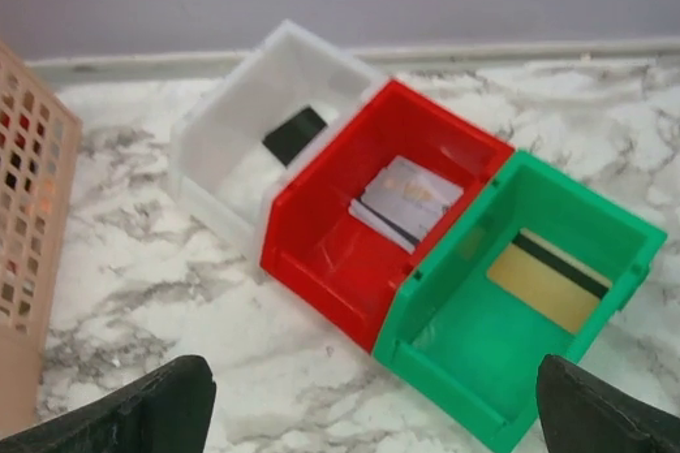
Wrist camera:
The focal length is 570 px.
<question>Is pulling the silver-grey card at column 404, row 199 to the left in the photo a way to move it away from the black card at column 293, row 133?</question>
<answer>No.</answer>
<question>To keep a tool well away from the silver-grey card at column 404, row 199, on which side of the black card at column 293, row 133 should it wait, right or left in the image?</question>
<answer>Left.</answer>
